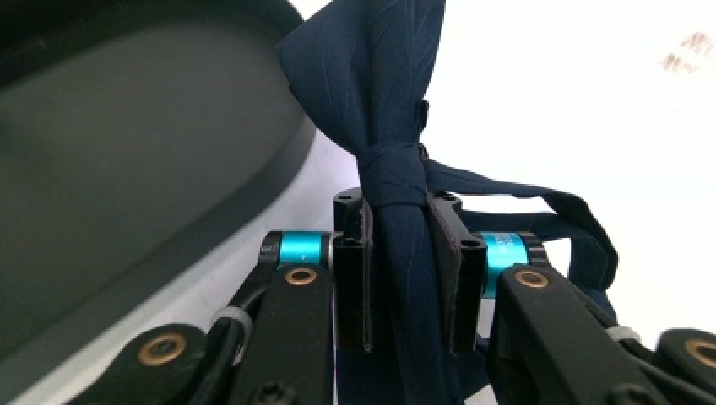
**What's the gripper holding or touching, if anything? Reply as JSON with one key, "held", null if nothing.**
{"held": "dark navy knotted tie"}

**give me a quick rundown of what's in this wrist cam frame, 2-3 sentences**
A black gripper with bright teal-blue parts has its two jaws on either side of a knotted dark navy tie, with a thin strap looping off to the right. A dark grey or black tray-like object with a rounded corner fills the left side. The surface behind is white and quite overexposed.

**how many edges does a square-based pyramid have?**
Eight edges

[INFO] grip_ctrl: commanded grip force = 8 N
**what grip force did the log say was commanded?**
8 N

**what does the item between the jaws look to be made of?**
Woven fabric

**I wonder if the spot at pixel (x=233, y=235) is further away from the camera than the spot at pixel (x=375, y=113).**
Yep

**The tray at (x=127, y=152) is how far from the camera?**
6.7 in

